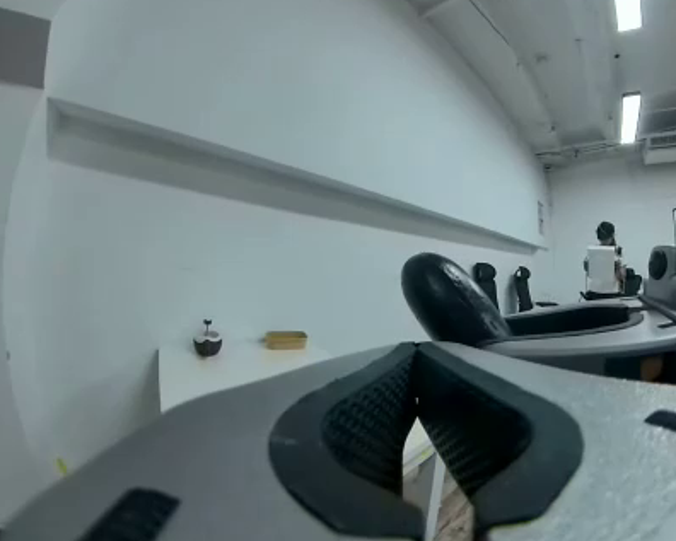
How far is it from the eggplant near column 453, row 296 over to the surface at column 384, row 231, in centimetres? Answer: ~148.0 centimetres
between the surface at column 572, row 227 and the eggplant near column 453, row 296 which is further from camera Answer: the surface at column 572, row 227
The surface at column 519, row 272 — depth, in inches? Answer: ~106.8 inches
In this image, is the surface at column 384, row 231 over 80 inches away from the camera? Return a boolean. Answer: false
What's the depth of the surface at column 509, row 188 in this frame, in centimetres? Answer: ~238.0 centimetres
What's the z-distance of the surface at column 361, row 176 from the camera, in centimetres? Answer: ~125.0 centimetres
